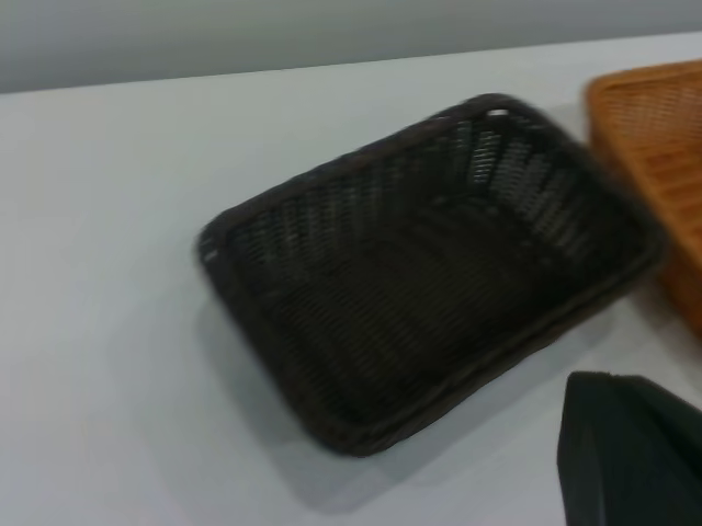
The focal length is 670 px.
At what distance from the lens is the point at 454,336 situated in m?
0.52

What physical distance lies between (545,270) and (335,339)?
0.19 meters

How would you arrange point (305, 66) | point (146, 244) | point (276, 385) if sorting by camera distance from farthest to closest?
point (305, 66), point (146, 244), point (276, 385)

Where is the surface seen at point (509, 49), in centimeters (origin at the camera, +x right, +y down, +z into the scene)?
(18.6, -27.2, 83.0)

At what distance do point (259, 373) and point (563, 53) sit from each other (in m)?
0.58

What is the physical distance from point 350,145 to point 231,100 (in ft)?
0.46

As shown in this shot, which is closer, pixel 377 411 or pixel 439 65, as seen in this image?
pixel 377 411

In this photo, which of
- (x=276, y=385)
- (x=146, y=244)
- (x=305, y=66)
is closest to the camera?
(x=276, y=385)

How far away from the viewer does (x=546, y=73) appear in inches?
31.63

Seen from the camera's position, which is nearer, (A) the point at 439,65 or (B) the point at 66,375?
(B) the point at 66,375

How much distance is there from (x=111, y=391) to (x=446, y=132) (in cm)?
33.4

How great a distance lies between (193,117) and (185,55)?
15.4cm

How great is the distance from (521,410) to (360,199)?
0.21 meters

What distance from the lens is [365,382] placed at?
1.621ft

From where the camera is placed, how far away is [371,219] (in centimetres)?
56.7

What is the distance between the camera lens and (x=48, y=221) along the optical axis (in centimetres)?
59.1

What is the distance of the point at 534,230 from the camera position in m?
0.58

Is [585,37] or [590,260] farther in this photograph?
[585,37]

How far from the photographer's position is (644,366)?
54.5cm

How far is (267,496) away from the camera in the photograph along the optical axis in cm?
45.9

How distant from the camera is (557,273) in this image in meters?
0.57

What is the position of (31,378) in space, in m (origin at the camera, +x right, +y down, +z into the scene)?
(-0.240, 0.080, 0.499)

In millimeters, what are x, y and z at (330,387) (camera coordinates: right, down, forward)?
(-20, 85, 490)
